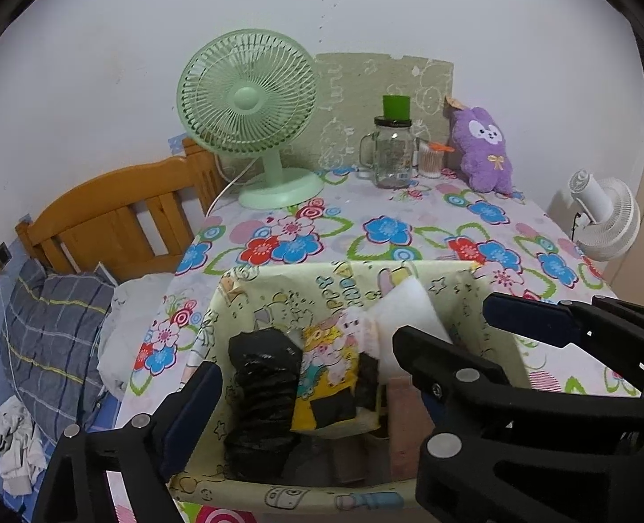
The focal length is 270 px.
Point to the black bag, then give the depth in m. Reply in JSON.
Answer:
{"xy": [264, 406], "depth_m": 0.155}

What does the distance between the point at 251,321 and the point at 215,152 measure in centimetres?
31.9

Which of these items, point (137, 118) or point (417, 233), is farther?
point (137, 118)

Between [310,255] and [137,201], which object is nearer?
[310,255]

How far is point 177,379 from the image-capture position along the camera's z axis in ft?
0.766

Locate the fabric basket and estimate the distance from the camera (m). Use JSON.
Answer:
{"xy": [299, 497], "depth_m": 0.081}

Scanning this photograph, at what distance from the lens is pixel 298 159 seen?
0.628m

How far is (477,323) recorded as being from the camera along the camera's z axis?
0.566 feet

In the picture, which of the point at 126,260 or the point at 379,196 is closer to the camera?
the point at 379,196

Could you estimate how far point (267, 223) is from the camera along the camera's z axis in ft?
1.493

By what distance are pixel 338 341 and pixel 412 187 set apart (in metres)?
0.462

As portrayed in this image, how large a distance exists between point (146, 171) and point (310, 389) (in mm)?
682

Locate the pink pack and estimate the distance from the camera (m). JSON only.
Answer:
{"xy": [402, 429], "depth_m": 0.134}

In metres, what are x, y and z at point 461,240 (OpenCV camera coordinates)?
(0.212, -0.036, 0.379)

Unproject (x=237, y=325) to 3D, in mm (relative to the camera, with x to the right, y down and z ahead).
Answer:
(-65, 48, 198)

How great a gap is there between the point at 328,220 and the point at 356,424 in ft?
1.164

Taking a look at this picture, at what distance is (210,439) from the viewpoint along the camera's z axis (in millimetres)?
128

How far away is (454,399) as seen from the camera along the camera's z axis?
6.1cm

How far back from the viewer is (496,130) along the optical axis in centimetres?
49.4

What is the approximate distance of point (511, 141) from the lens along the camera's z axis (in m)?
0.577
